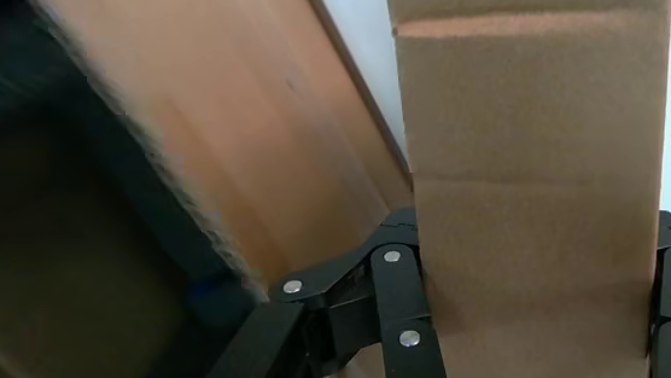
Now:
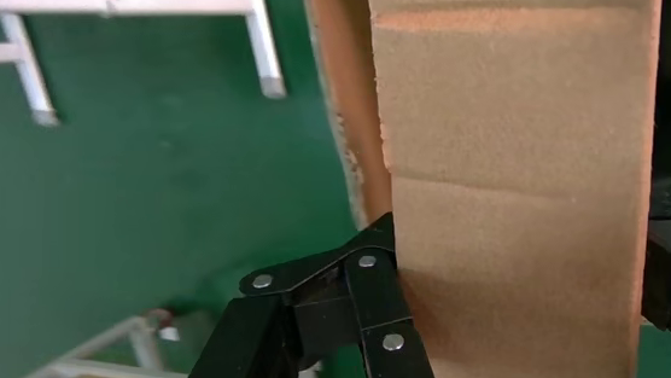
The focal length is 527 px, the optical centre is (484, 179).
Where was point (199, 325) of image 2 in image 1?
out of view
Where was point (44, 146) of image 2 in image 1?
out of view
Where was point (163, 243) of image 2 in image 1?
out of view
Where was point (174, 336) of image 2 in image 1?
out of view
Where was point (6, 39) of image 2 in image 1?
out of view
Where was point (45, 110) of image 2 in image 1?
out of view
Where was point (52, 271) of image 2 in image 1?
out of view
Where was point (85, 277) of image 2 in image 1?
out of view
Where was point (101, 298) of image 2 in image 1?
out of view
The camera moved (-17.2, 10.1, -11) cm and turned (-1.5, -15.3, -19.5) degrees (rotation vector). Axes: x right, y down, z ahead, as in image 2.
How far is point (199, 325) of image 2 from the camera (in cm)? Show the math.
Match in image 1: out of view, so can't triangulate
Depth by eye ≈ 195.5 cm
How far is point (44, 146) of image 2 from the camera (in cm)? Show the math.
Match in image 1: out of view, so can't triangulate
Depth by eye ≈ 187.2 cm
